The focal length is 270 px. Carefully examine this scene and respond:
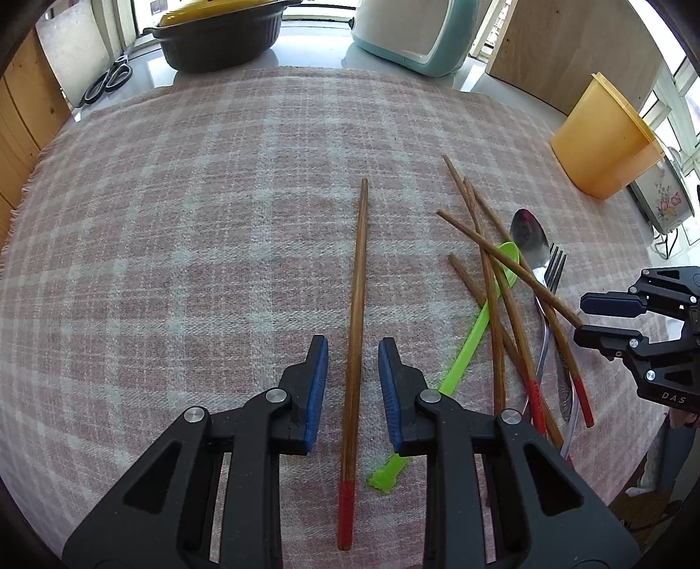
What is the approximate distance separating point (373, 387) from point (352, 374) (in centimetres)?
1.4

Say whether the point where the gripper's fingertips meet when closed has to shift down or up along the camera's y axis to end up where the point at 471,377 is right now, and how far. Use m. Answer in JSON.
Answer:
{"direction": "down", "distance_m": 0.024}

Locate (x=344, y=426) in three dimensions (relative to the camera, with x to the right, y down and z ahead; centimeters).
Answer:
(-0.3, 7.2, 11.6)

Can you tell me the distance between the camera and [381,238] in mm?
159

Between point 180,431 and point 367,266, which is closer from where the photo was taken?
point 180,431

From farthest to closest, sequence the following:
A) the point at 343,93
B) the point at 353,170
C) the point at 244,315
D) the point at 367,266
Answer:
the point at 343,93, the point at 353,170, the point at 367,266, the point at 244,315

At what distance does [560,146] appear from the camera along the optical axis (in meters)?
0.244

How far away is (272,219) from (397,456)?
14.7 cm

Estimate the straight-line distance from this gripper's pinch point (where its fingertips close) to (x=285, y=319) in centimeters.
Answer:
3.6

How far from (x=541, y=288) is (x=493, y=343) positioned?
5.3cm

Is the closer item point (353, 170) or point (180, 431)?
point (180, 431)

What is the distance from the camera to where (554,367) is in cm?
14.7

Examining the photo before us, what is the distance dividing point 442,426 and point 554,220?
0.786 feet

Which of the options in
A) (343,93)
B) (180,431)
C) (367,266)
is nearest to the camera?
(180,431)

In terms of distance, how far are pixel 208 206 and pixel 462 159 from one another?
20.0 centimetres

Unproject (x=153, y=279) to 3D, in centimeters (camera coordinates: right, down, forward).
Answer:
(-11.4, 0.2, 12.5)

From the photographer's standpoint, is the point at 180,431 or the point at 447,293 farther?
the point at 447,293

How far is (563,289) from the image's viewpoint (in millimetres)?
173

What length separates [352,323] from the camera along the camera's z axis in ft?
0.441

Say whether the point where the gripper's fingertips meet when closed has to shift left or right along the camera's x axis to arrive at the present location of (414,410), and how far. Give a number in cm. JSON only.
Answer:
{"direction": "right", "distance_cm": 2.0}

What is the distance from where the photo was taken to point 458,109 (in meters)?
0.236

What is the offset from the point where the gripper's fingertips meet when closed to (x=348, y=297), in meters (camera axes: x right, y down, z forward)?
(-0.001, -0.023, 0.011)

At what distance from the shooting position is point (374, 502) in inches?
4.07

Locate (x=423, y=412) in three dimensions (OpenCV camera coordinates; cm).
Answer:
(2.2, 4.2, 7.3)

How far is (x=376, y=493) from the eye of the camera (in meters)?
0.106

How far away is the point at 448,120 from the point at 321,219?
0.179 metres

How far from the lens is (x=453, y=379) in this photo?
5.09 inches
